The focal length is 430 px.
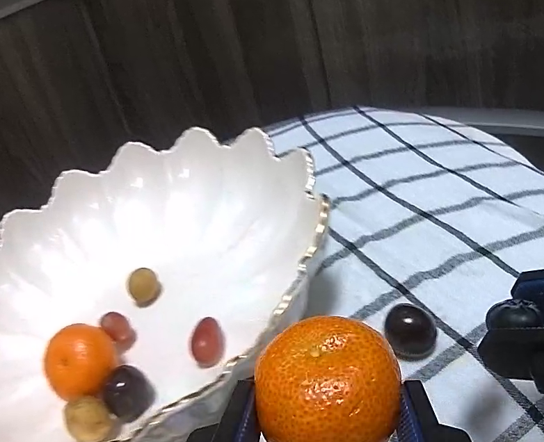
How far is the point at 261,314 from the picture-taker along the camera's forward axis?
0.237m

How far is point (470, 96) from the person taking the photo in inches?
20.22

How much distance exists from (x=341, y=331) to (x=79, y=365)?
6.26 inches

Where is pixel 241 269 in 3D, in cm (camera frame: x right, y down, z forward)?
(-2.0, 3.2, 28.1)

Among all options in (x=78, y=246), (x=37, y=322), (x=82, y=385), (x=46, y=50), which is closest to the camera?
(x=82, y=385)

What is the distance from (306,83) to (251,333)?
452 millimetres

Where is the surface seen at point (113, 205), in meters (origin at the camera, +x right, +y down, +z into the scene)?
(-0.135, -0.016, 0.347)

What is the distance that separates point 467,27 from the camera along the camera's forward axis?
1.507 feet

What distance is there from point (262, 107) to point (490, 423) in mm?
566

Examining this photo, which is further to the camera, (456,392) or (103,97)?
(103,97)

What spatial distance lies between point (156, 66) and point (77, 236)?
1.373 ft

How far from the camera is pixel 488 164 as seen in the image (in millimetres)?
312

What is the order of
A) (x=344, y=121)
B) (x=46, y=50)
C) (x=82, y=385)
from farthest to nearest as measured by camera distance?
(x=46, y=50)
(x=344, y=121)
(x=82, y=385)

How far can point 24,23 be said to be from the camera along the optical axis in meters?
0.523

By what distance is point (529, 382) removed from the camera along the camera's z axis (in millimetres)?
164

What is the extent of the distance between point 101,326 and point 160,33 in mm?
530

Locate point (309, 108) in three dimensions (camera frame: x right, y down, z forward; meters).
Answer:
(0.052, -0.168, 0.616)

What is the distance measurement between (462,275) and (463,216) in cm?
5.8

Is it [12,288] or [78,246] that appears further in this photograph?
[78,246]

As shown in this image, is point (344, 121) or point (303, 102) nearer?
point (344, 121)

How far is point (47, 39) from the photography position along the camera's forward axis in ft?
1.866

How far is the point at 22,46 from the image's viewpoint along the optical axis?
1.733 feet

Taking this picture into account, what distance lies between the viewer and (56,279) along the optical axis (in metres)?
0.315
